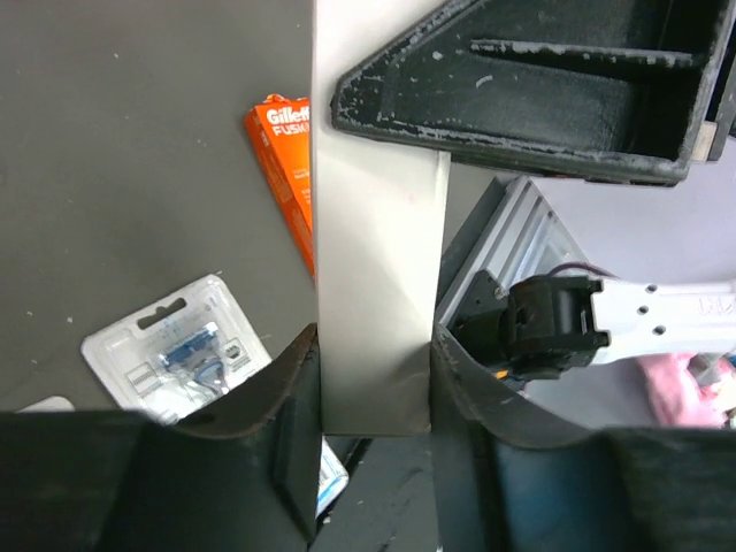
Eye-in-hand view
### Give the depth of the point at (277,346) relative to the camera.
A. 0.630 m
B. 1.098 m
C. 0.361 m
C

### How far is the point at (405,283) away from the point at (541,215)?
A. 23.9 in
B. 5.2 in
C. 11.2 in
A

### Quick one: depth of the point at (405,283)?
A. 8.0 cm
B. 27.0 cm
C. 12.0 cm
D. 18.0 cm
C

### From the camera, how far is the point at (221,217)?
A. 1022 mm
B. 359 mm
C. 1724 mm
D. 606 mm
B

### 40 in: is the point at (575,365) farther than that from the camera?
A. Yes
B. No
B

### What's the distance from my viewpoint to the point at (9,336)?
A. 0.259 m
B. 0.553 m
A

